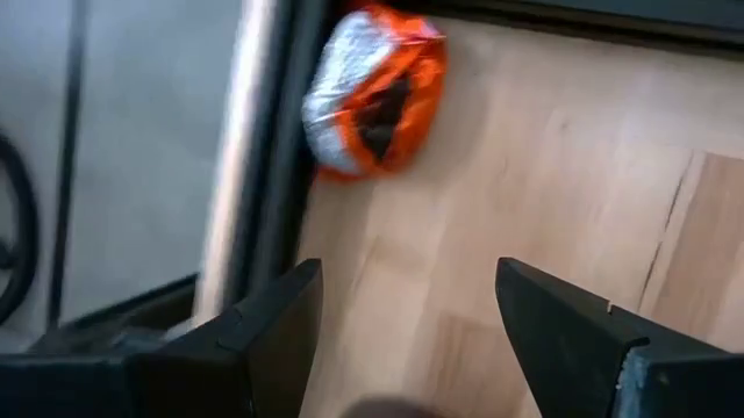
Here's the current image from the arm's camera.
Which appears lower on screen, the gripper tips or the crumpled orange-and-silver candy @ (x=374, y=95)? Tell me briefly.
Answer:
The gripper tips are lower in the image.
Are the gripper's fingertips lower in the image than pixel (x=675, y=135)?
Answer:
Yes.
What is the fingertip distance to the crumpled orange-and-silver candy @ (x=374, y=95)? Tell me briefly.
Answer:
The crumpled orange-and-silver candy @ (x=374, y=95) sits 54 mm from the gripper's fingertips.
